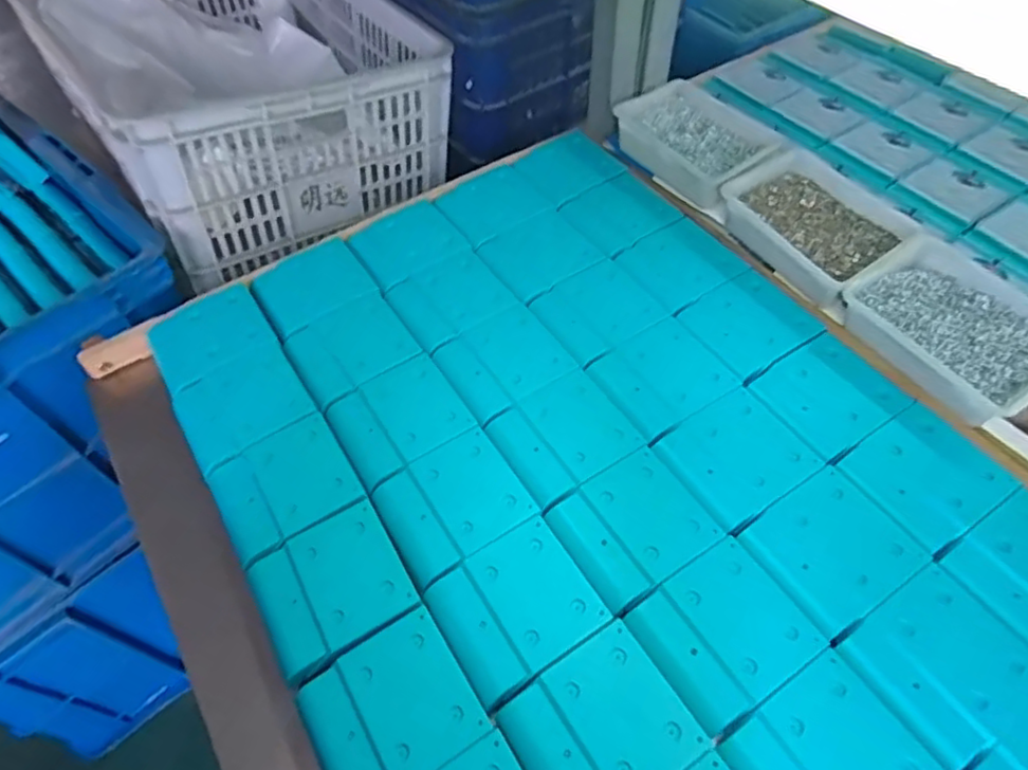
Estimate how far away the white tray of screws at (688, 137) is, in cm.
79.7
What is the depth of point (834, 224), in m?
0.668
